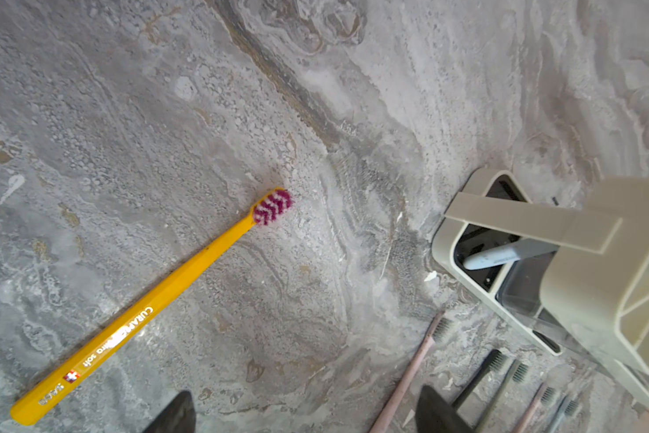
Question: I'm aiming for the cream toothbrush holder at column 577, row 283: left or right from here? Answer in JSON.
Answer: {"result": "right"}

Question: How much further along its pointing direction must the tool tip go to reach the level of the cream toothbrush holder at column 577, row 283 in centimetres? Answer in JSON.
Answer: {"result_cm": 5.9}

